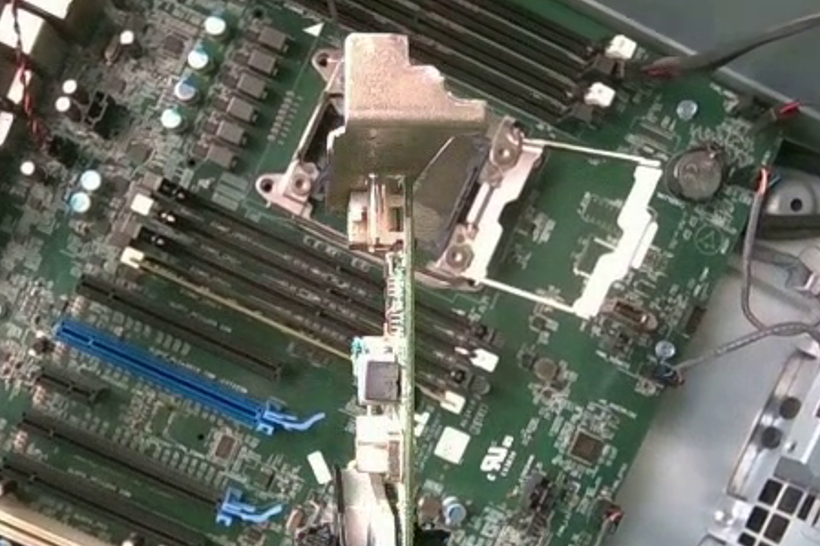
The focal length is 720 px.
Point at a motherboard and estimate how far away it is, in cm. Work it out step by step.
Location: (145, 384)
Edges: (6, 180), (642, 439)
Size in pixels = sqrt((642 - 6)^2 + (439 - 180)^2) = 687 px
Real size: about 28.9 cm
Depth = focal length * real size / size in pixels = 720 * 28.9 / 687 = 30.3 cm
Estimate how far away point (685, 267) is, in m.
0.305
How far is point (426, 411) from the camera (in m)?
0.304
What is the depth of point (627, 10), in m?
0.284
